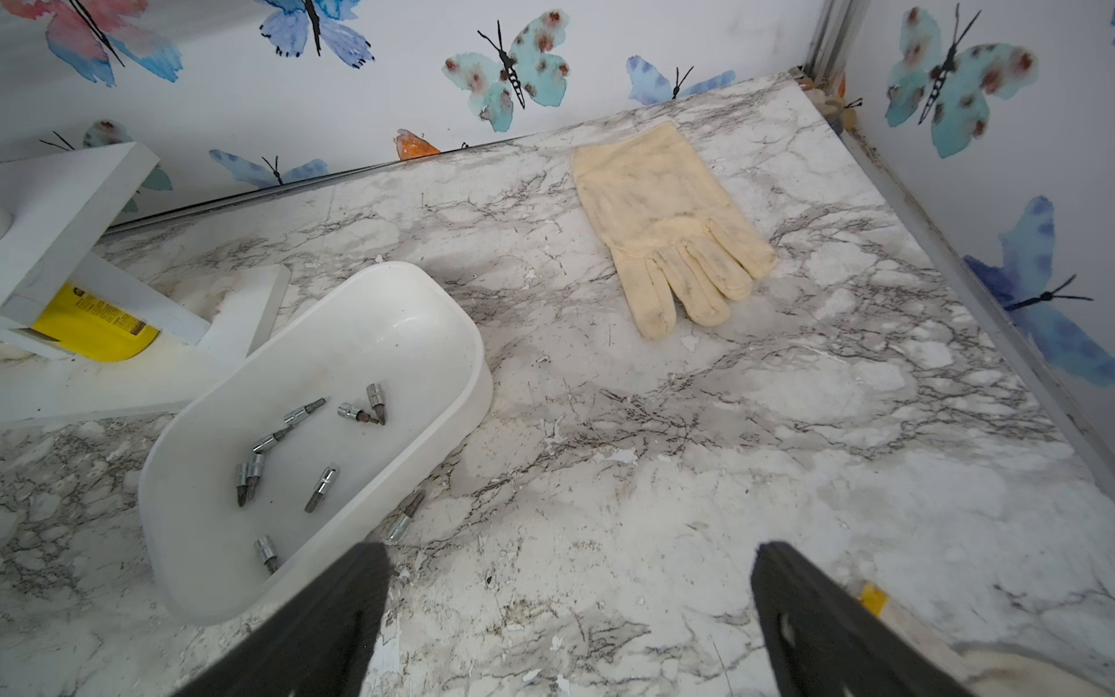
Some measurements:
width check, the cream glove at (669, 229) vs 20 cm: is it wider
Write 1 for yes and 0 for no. 0
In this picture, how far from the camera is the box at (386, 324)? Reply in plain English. Judging by eye, the box at (386, 324) is 37.8 cm from the camera.
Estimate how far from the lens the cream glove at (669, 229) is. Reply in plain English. The depth of the cream glove at (669, 229) is 37.3 cm.
